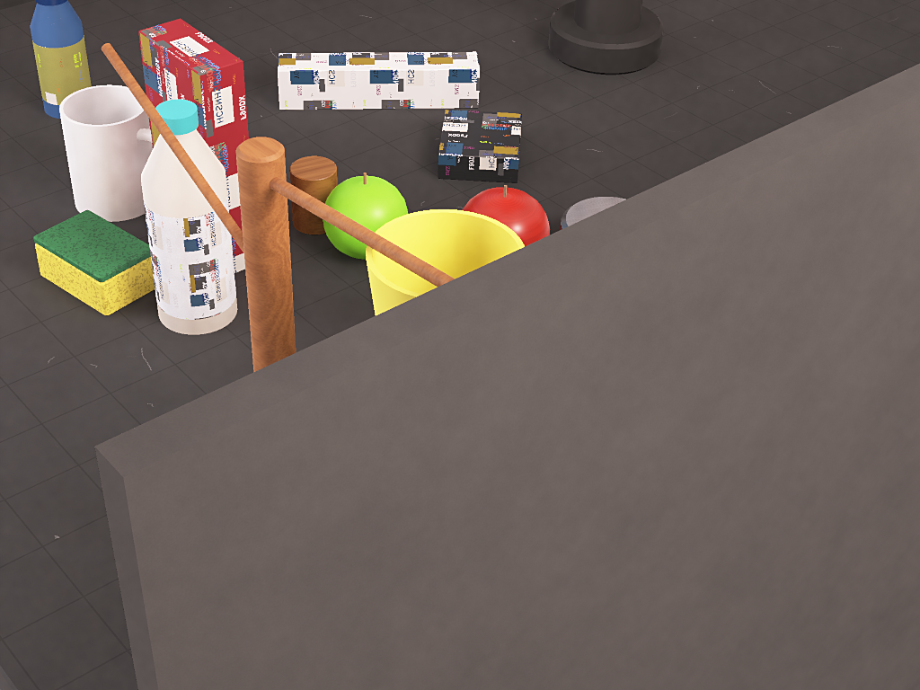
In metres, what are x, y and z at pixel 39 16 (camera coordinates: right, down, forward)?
(-0.392, -0.307, 1.320)

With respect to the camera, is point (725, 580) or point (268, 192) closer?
point (268, 192)

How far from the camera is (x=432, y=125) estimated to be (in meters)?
1.39

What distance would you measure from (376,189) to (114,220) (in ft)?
0.80

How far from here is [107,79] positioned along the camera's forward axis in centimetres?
144.2

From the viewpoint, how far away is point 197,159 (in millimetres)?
1036

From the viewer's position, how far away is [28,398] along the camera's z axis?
3.444ft

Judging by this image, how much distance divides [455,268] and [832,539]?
1.202ft

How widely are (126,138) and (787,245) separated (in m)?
0.68

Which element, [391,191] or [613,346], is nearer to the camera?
[613,346]

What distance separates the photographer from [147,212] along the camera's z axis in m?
1.06

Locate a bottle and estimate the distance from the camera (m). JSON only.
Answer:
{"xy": [188, 230], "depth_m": 1.055}

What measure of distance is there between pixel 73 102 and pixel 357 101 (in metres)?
0.29

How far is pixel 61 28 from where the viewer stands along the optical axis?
1.32 meters

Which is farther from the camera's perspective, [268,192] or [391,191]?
[391,191]

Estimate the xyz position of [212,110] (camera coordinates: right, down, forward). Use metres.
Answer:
(-0.189, -0.179, 1.081)

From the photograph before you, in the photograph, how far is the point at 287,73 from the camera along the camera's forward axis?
1377 millimetres

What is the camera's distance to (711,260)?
660mm

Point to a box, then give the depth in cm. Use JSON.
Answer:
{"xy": [378, 80], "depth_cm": 138.9}
